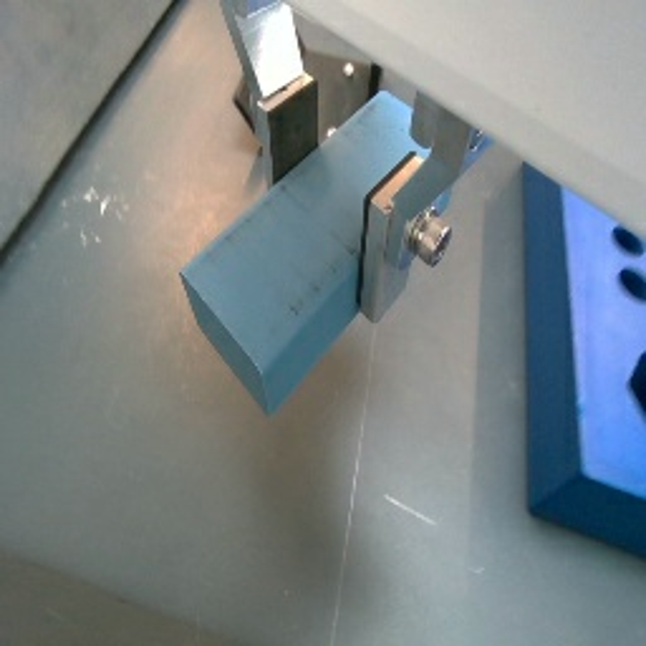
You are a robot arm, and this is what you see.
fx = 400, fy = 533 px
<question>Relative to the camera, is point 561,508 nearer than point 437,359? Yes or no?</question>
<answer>yes</answer>
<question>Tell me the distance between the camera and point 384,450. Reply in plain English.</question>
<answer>It's about 22.2 centimetres away.</answer>
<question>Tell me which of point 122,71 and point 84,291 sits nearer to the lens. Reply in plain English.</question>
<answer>Point 84,291 is closer.</answer>
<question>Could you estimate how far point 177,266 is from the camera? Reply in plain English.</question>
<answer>Close to 26.9 centimetres.</answer>
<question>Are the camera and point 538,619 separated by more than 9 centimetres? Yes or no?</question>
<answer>yes</answer>
